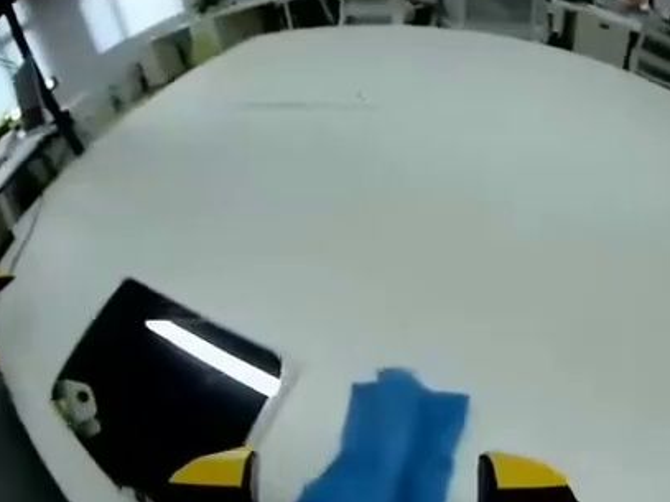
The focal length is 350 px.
Tell me how far into the scene the surface at (x=321, y=417) sits, measured from the camera. Tell me briefly.
The surface at (x=321, y=417) lies at roughly 0.205 m from the camera.
Tell me how far into the scene the surface at (x=509, y=343) sits, measured from the camera. Tell me briefly.
The surface at (x=509, y=343) lies at roughly 0.215 m from the camera.
Tell me how far into the scene the surface at (x=425, y=125) sits, measured from the camera. Tell me briefly.
The surface at (x=425, y=125) lies at roughly 0.426 m from the camera.
Tell me how far into the scene the surface at (x=298, y=234) sits, measured from the camera. Tell me briefly.
The surface at (x=298, y=234) lies at roughly 0.324 m from the camera.
